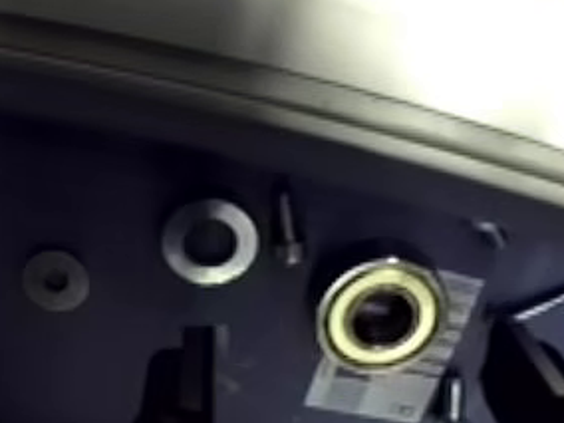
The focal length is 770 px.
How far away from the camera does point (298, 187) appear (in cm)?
18.6

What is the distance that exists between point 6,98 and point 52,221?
1.62 inches

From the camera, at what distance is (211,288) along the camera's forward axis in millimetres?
195

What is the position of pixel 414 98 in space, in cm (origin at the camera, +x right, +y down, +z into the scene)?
(3.3, -2.8, 18.5)

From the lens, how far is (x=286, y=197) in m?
0.184

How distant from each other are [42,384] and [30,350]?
11 mm

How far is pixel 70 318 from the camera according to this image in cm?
19.5

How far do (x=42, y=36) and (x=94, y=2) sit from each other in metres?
0.016

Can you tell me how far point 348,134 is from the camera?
0.620 feet

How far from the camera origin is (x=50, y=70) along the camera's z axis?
17.5 centimetres

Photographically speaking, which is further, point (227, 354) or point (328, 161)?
point (227, 354)

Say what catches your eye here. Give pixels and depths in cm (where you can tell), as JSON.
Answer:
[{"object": "silver flat washer", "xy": [209, 239], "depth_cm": 18.8}, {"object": "short screw", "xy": [286, 221], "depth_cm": 18.4}, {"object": "brass-coloured inner ring", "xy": [384, 312]}]

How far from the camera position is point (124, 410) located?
0.682ft

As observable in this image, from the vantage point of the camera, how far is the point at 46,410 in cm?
20.6

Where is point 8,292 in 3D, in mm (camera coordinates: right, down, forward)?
(-71, 21, 190)

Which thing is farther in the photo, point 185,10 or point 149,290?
point 149,290

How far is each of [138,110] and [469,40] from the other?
0.081m
